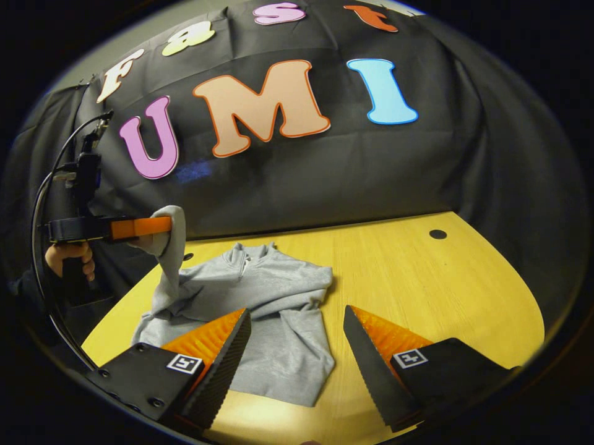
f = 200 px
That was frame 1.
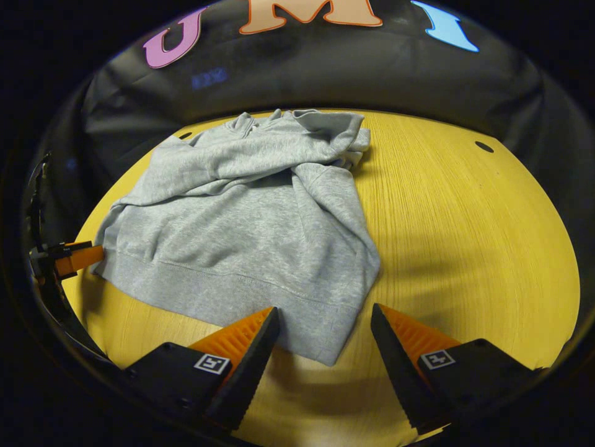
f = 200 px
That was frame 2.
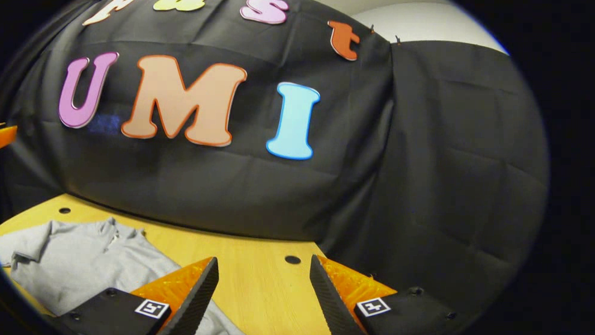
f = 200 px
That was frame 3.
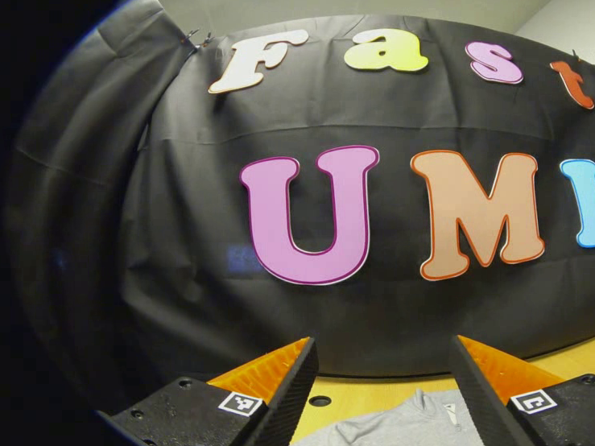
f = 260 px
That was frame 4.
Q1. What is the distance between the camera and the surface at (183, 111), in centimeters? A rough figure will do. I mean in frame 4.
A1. roughly 67 cm

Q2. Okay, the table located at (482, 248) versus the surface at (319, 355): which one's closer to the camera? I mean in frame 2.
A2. the surface at (319, 355)

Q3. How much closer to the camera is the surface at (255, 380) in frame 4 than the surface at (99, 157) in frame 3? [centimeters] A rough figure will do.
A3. 30 cm

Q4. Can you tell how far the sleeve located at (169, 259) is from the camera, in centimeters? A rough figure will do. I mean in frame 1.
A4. roughly 28 cm

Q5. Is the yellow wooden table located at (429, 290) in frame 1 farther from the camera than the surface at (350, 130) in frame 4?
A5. no

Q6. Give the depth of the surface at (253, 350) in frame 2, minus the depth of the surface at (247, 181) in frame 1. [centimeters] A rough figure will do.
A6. -53 cm

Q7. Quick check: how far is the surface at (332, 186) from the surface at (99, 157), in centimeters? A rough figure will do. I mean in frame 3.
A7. roughly 89 cm

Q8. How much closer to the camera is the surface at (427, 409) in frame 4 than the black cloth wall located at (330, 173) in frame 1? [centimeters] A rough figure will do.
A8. 26 cm

